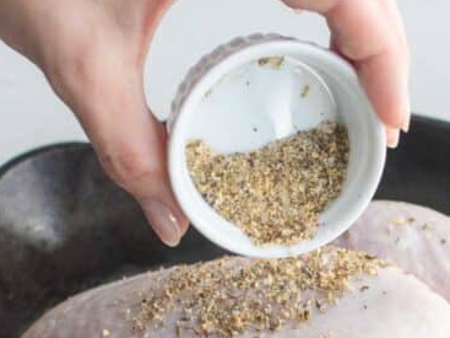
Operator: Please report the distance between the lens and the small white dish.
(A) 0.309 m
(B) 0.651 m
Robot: (B) 0.651 m
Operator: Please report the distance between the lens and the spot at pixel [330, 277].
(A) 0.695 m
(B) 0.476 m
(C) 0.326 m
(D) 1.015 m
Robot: (A) 0.695 m
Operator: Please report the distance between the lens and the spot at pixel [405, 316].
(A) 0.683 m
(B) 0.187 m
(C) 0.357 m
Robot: (A) 0.683 m
